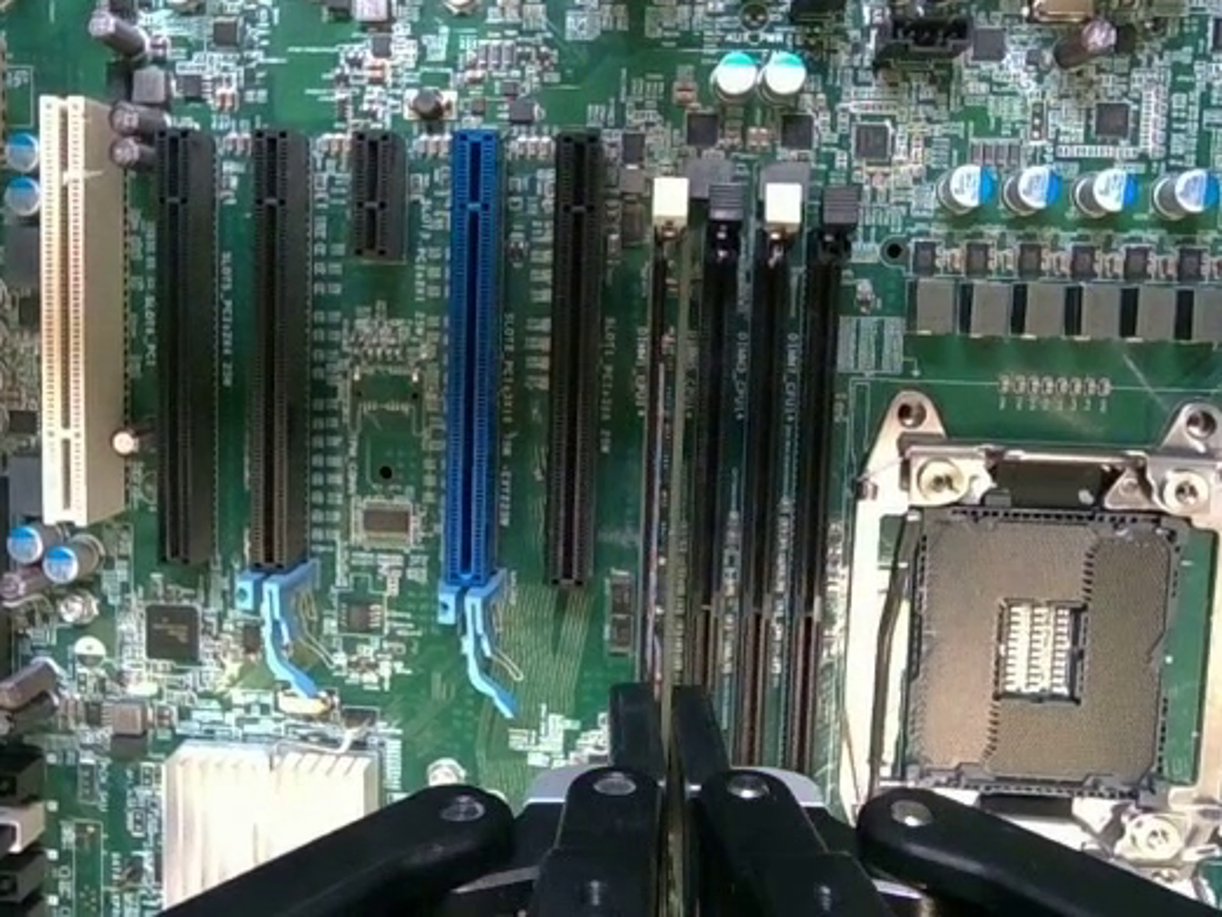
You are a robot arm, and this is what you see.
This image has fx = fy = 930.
For the square processor socket, the width is 5.0 cm.
The depth of the square processor socket is 18.6 cm.
